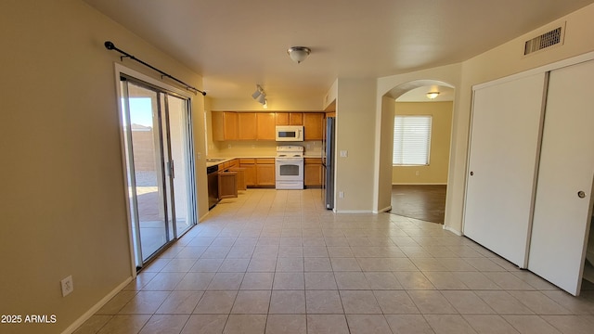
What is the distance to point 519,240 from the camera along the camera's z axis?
248 cm

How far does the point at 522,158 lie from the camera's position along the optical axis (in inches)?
96.5

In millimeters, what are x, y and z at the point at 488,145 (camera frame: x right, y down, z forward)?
(2319, -264, 2855)

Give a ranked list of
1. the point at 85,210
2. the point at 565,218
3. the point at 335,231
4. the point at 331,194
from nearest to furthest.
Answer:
the point at 85,210
the point at 565,218
the point at 335,231
the point at 331,194

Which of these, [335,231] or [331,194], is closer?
[335,231]

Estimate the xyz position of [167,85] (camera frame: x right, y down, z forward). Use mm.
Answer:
(-1583, -993, 2885)

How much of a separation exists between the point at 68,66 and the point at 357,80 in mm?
3708

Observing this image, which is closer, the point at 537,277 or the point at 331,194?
the point at 537,277

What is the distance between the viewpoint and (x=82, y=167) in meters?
1.73

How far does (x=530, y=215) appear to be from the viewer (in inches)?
93.2

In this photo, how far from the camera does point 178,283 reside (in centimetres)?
221

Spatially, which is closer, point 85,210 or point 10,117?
point 10,117

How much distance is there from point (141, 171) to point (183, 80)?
1.51 m

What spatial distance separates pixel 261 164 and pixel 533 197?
5.28m

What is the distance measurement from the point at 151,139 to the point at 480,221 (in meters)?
4.13

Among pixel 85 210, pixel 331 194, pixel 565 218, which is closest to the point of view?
pixel 85 210

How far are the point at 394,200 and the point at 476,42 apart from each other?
11.1 feet

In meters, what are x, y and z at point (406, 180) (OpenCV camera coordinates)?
(3.18, 0.39, 6.89)

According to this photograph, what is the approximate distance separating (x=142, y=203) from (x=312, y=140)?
4775mm

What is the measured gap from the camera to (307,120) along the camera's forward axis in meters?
6.45

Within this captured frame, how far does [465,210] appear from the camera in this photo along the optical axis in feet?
10.7

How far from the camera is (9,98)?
4.19ft

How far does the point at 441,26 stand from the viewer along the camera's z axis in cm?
216
